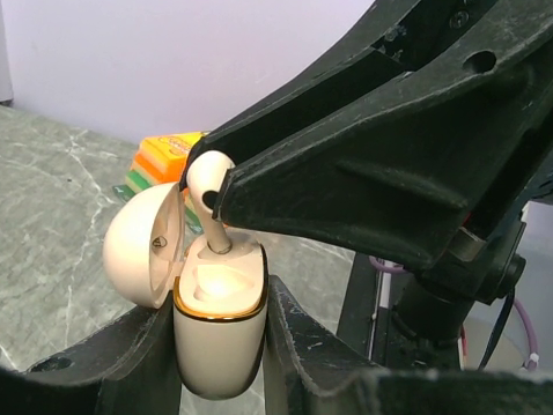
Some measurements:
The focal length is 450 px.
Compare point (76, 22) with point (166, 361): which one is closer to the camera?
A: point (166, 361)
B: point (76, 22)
A
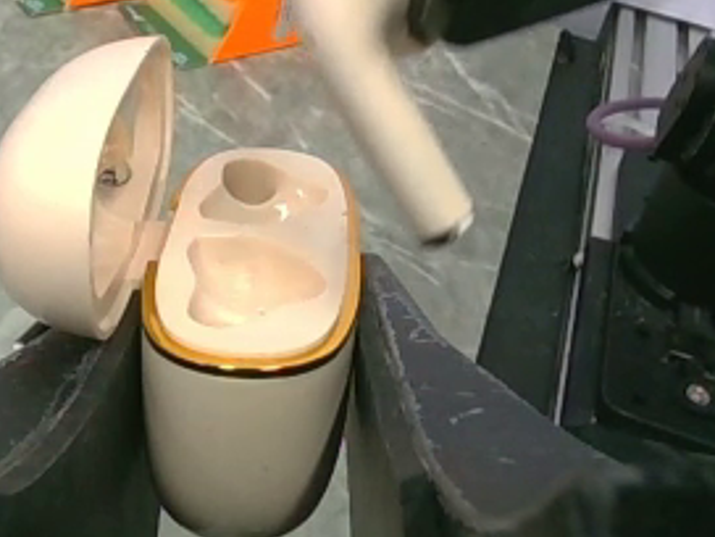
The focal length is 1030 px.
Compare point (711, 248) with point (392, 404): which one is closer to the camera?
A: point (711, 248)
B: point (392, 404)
B
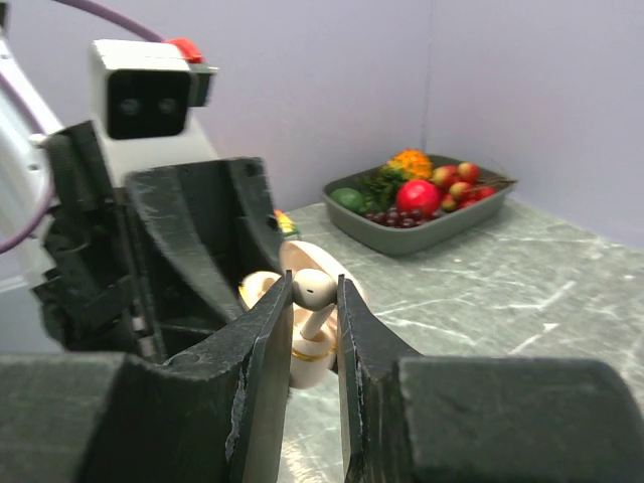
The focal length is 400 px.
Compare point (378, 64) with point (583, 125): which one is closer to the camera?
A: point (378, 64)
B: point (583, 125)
B
